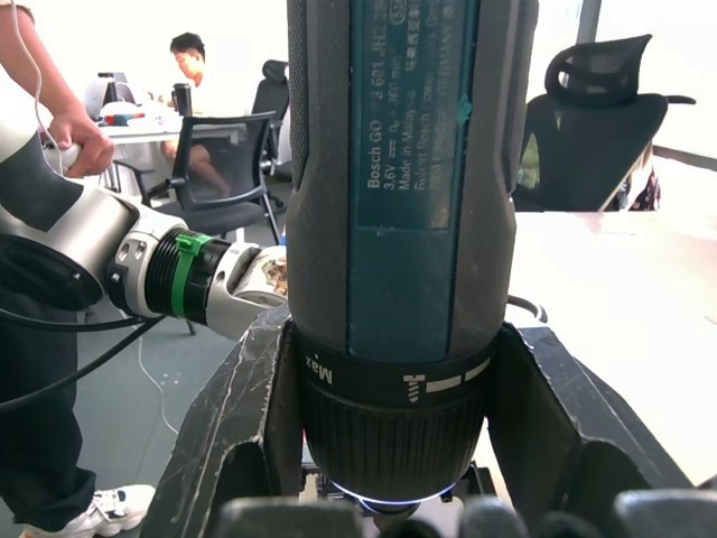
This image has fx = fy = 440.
Okay, the spot at pixel (424,309) versus the spot at pixel (131,286): which one's closer to the camera? Answer in JSON.

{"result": "spot at pixel (424,309)"}

Give me the depth of the spot at pixel (622,59). Give it in m. Answer in JSON.

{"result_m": 1.064}

Do you think the spot at pixel (462,241) or the spot at pixel (2,207) is closer to the camera? Answer in JSON.

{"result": "spot at pixel (462,241)"}

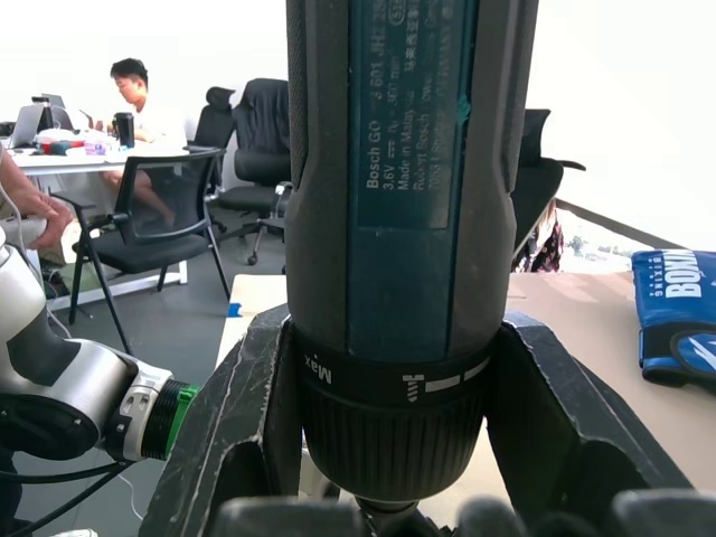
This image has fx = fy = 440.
Okay, the spot at pixel (236,309) versus the spot at pixel (332,186): which one's closer to the camera? Answer in JSON.

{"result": "spot at pixel (332,186)"}

Give me the depth of the spot at pixel (371,235). Give it in m. Answer in JSON.

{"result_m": 0.063}

Do you think the spot at pixel (433,275) or the spot at pixel (7,267) is closer to the camera? Answer in JSON.

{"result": "spot at pixel (433,275)"}

